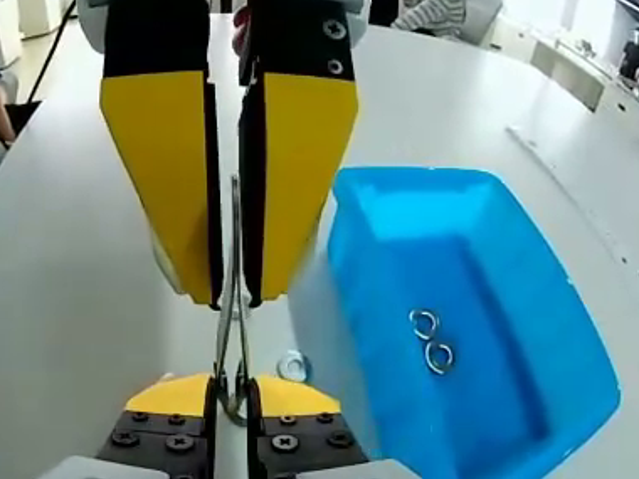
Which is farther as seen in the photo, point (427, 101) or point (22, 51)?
point (22, 51)

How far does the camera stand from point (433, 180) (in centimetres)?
20.2

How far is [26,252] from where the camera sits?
0.16 m

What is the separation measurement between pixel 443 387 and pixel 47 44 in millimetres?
3906

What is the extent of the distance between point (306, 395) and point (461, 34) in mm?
2294

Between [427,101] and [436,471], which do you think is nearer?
[436,471]

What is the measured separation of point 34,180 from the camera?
20.0 cm

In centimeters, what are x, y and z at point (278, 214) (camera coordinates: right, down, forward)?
(-0.8, -0.5, 6.7)

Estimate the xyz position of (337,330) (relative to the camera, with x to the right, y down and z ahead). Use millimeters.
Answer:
(10, 46, 178)

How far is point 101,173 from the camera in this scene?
219 millimetres

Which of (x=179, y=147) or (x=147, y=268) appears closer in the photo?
(x=179, y=147)

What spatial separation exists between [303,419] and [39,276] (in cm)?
16.8

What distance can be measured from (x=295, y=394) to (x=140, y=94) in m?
0.09

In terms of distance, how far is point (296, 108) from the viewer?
0.216 feet

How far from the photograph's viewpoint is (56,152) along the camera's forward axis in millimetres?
226

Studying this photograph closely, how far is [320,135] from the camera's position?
0.07 meters

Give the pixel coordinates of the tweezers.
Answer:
(231, 320)

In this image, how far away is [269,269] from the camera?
0.227ft
